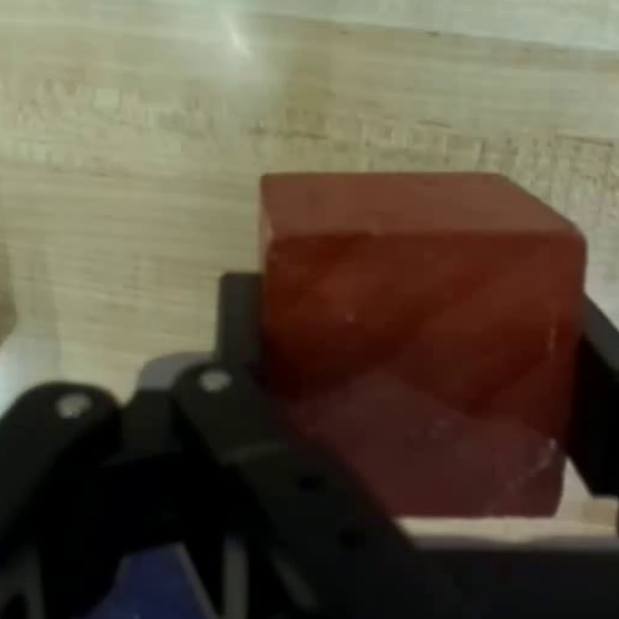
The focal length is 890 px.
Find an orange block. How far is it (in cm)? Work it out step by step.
Pixel: (425, 262)
Edge pixels: (263, 345), (575, 345)
Size in the image = 575 - 263 = 312 px
Actual size ~ 5.0 cm
Distance from the camera = focal length * actual size / size in the image = 890 * 5.0 / 312 = 14.3 cm
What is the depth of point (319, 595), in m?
0.079
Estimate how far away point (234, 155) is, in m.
0.278
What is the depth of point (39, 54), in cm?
27.3
